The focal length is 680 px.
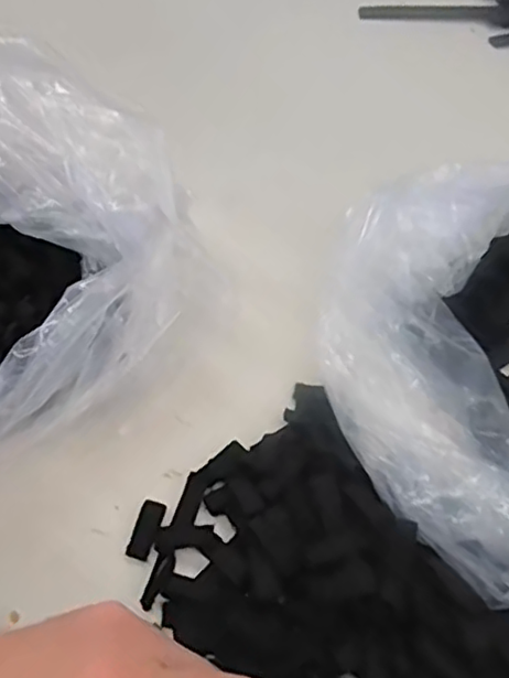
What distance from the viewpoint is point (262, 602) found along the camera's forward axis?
0.266 metres

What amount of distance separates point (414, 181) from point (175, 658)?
0.913 ft

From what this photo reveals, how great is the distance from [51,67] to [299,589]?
26.6cm

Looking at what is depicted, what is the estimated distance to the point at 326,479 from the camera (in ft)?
0.954

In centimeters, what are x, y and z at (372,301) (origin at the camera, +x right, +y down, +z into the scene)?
(5.9, -1.8, 33.9)

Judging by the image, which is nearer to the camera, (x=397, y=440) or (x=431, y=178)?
(x=397, y=440)

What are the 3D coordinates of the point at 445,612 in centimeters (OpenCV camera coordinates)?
(7.1, 10.1, 25.2)

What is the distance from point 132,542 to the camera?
29.4 centimetres

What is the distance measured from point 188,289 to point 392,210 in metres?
0.113

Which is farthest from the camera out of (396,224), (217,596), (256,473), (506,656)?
(396,224)

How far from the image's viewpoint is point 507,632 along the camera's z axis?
0.803ft

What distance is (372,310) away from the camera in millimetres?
339

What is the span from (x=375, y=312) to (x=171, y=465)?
0.124 meters

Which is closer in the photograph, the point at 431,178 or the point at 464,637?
the point at 464,637

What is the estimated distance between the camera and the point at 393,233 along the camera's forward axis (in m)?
0.346

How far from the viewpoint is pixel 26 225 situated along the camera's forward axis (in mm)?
318

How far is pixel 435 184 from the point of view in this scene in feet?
1.222

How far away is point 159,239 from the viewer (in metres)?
0.297

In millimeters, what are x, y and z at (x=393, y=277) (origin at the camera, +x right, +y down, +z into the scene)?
(70, -31, 341)

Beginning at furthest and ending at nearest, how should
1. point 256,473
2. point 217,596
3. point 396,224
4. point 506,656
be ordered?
1. point 396,224
2. point 256,473
3. point 217,596
4. point 506,656

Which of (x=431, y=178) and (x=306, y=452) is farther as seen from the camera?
(x=431, y=178)

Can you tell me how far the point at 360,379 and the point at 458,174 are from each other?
13.9 cm
